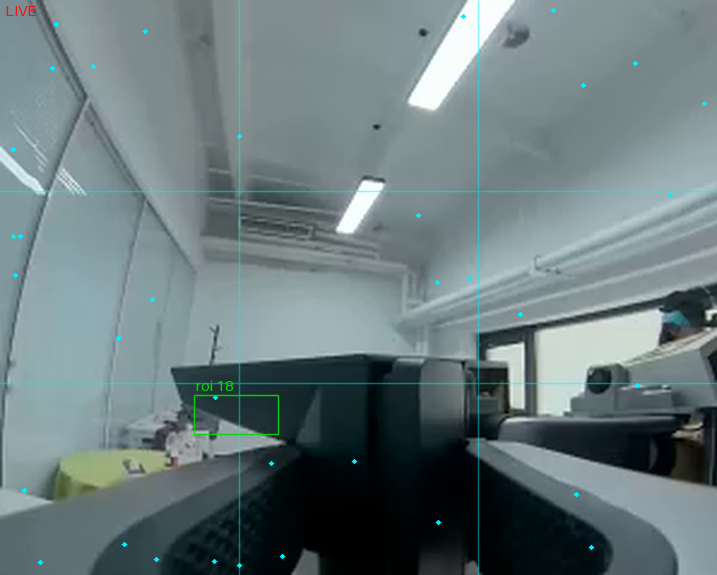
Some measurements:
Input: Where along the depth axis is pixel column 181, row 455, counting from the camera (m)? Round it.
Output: approx. 1.8 meters
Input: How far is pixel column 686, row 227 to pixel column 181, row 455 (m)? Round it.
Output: approx. 2.9 meters
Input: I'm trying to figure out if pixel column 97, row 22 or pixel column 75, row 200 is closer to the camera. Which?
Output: pixel column 97, row 22
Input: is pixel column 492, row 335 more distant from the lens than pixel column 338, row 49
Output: yep
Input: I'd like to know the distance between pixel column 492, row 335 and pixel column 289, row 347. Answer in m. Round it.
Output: approx. 2.4 meters
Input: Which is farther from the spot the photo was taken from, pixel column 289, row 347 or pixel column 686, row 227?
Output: pixel column 289, row 347
